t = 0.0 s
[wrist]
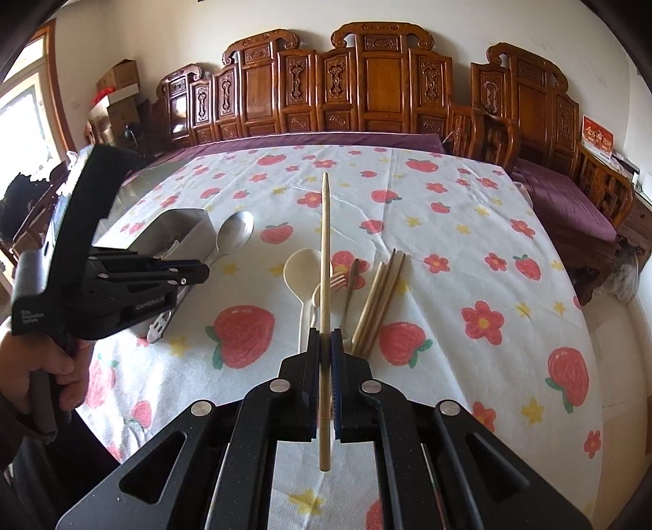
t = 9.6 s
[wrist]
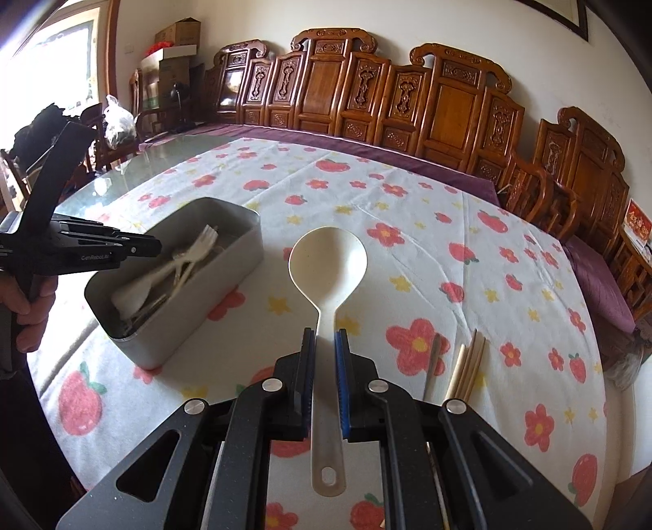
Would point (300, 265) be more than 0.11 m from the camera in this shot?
yep

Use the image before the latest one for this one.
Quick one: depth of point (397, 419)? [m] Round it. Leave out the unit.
0.06

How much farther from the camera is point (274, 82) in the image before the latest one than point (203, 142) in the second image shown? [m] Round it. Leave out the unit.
0.38

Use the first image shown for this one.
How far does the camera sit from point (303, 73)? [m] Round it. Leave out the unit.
1.03

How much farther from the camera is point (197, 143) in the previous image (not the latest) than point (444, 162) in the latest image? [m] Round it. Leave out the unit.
0.40

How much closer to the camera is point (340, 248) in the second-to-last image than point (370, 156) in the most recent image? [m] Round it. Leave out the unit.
0.63

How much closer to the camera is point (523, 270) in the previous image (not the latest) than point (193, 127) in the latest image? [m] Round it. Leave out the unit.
1.09

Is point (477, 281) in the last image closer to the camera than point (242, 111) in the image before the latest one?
yep

